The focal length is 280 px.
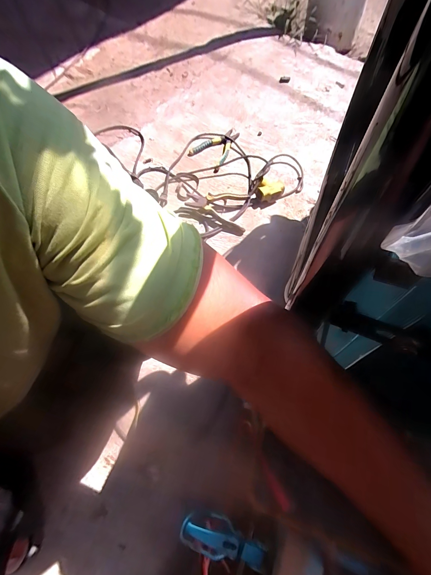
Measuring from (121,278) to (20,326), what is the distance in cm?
8.7

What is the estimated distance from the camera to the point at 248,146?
0.98 m

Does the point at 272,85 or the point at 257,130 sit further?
the point at 272,85

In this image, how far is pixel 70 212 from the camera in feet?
0.52

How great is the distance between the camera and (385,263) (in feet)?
0.51

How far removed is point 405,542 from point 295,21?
202.1 centimetres

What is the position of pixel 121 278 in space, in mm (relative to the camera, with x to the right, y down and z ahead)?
(-58, -5, 172)

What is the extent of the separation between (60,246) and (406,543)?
0.34 m

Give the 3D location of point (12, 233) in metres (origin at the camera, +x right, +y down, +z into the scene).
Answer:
(-0.108, -0.029, 0.149)

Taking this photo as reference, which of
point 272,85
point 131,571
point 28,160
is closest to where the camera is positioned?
point 28,160

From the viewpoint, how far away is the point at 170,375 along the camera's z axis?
2.151 feet

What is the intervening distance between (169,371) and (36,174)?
57.4cm

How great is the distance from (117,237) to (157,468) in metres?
0.57

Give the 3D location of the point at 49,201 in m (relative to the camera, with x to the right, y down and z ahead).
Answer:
(-0.090, -0.047, 0.151)

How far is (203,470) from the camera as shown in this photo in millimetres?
567

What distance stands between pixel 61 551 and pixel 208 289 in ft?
2.09

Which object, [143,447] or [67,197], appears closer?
[67,197]

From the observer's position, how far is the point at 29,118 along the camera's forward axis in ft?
0.47

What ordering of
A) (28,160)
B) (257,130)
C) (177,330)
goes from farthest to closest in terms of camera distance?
(257,130), (177,330), (28,160)

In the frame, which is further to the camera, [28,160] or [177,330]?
[177,330]

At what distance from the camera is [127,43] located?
50.31 inches

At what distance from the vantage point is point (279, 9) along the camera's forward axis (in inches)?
63.43

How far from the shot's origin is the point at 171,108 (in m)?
1.07
